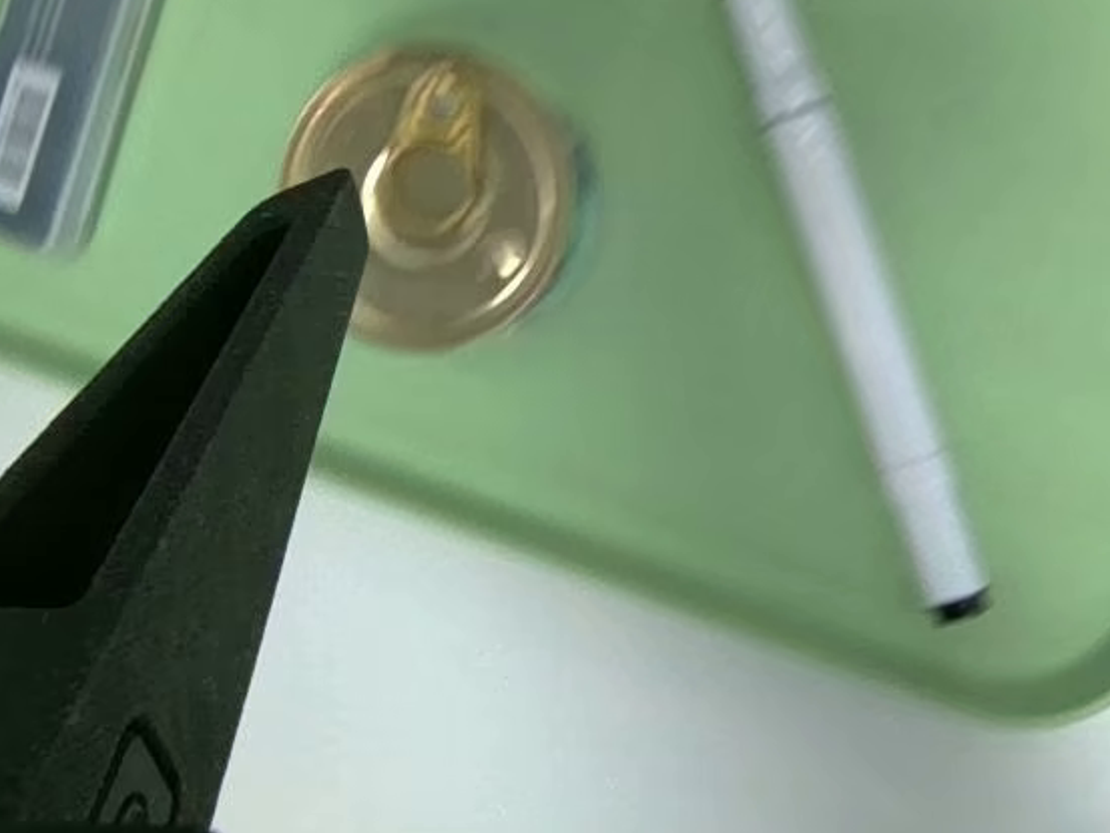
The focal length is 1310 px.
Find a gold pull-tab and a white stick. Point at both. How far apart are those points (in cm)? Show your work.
Gold pull-tab: at (424, 191), depth ≈ 28.0 cm
White stick: at (799, 121), depth ≈ 28.8 cm
Gap in the image plane ≈ 8.2 cm
Depth gap = 28.8 − 28.0 = 0.8 cm
Straight-line distance = √(gap in the image plane² + depth gap²) = √(8.2² + 0.8²) = 8.2 cm
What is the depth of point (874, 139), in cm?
29.9
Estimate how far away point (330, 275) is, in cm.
11.3
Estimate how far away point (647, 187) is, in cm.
30.8
